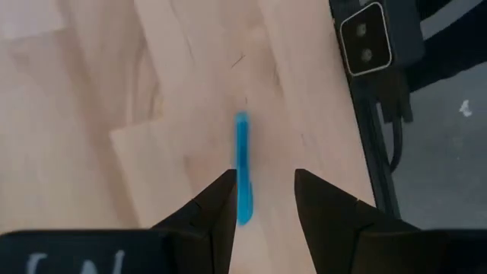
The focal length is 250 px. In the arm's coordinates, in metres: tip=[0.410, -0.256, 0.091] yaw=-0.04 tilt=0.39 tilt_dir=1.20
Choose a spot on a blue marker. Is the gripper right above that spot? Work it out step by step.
Blue marker: pixel (243, 169)
Spot straight below the gripper: (243, 165)
Error right in the picture: about 0.000 m
Error up in the picture: about -0.003 m
Picture right, in the arm's axes = (cos(yaw), sin(yaw)) = (cos(-0.04), sin(-0.04)) = (0.999, -0.040)
Picture up, in the arm's axes = (-sin(yaw), cos(yaw)) = (0.040, 0.999)
Move = error right * picture right + error up * picture up = 0.000 * (0.999, -0.040) + (-0.003) * (0.040, 0.999) = (0.000, -0.003) m
Goal = tip + move = (0.410, -0.256) + (0.000, -0.003) = (0.410, -0.259) m
Length of the move = sqrt(0.000^2 + (-0.003)^2) = 0.003 m
Lined up (within 0.02 m)? 0.003 < 0.02, so yes
